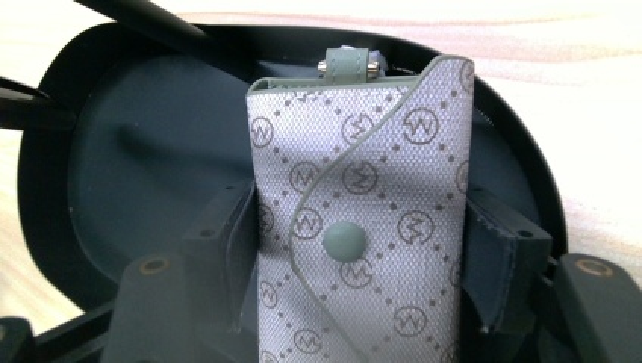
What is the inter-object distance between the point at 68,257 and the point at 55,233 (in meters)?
0.021

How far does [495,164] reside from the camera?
0.373 ft

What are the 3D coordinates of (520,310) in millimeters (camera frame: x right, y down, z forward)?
(42, 28, 69)

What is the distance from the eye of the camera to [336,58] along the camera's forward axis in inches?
3.13

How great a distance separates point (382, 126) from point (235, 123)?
4.49 inches

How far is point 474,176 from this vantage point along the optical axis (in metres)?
0.117

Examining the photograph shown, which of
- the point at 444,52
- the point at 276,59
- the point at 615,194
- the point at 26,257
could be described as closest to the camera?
the point at 615,194

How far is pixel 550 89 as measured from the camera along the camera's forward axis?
112 millimetres

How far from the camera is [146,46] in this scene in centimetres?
19.9

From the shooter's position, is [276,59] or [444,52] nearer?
[444,52]

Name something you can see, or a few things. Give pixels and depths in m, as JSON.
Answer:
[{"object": "grey patterned pouch", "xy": [364, 220], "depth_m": 0.077}]

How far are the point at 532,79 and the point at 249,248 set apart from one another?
0.111m

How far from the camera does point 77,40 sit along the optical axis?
0.629 ft

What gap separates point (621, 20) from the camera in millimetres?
105

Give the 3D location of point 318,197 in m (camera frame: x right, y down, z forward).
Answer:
(0.000, 0.004, 0.078)

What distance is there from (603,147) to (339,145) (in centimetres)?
9.1

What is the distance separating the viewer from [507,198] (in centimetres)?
11.2

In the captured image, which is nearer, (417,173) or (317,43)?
(417,173)
